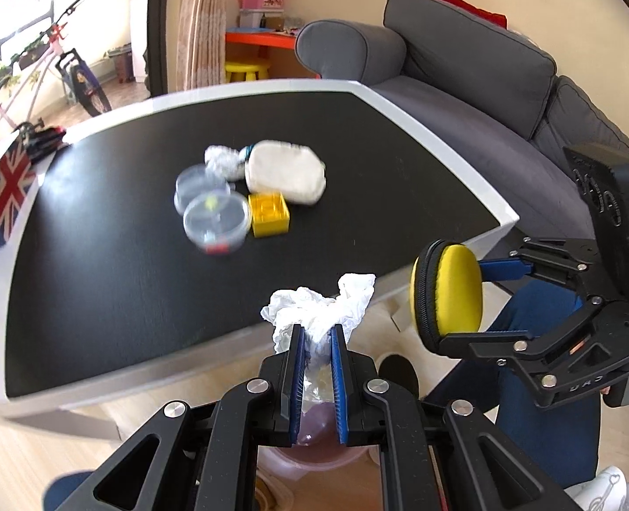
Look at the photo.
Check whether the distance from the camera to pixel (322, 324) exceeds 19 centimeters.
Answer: No
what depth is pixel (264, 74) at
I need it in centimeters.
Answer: About 126.0 centimeters
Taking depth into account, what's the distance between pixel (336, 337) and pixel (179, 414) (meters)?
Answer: About 0.067 meters
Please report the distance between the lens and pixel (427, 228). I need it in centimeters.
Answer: About 28.9 centimeters
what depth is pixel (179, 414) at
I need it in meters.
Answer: About 0.061 meters
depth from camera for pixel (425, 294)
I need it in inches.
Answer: About 5.5 inches
